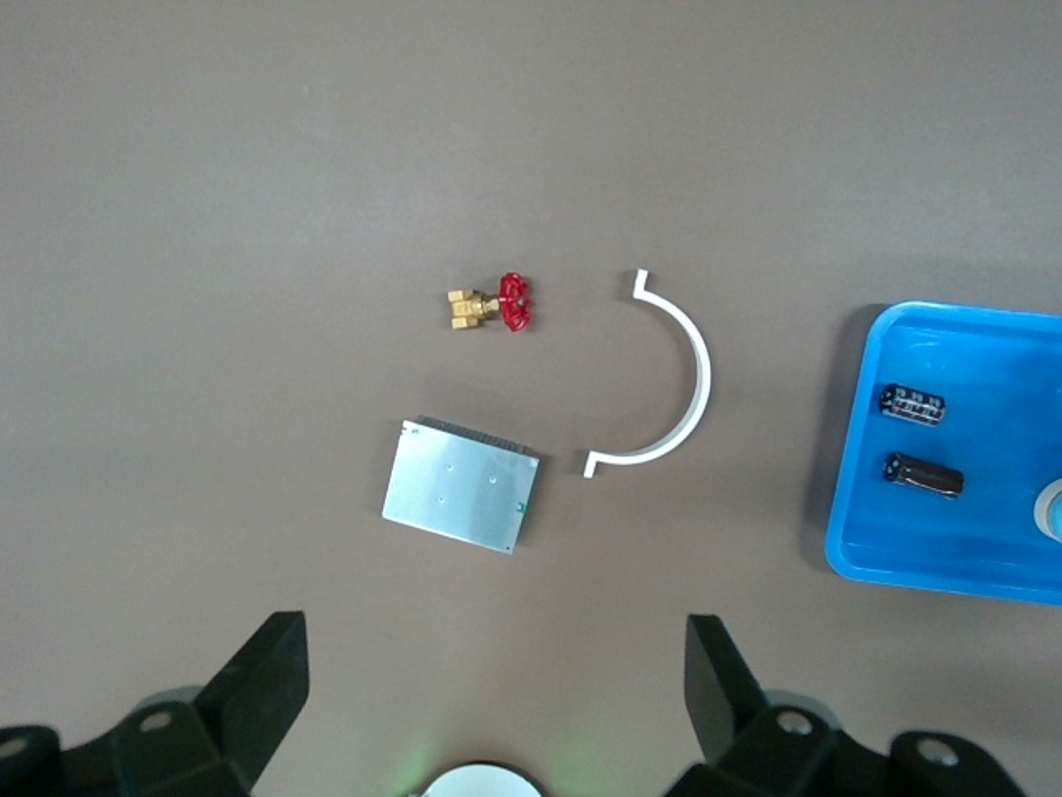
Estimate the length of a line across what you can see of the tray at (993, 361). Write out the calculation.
Physical size ~ 26.3 cm
Edge pixels: (941, 589), (974, 307)
Apparent size = sqrt((974 - 941)**2 + (589 - 307)**2) = 284 px
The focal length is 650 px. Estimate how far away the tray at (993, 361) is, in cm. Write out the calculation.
Distance from the camera = focal length * physical size / apparent size = 650 * 26.3 / 284 = 60.2 cm
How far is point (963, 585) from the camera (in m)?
0.599
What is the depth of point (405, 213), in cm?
59.6
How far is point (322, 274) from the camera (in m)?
0.611
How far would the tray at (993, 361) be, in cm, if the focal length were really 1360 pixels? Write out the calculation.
Distance from the camera = focal length * physical size / apparent size = 1360 * 26.3 / 284 = 125.9 cm
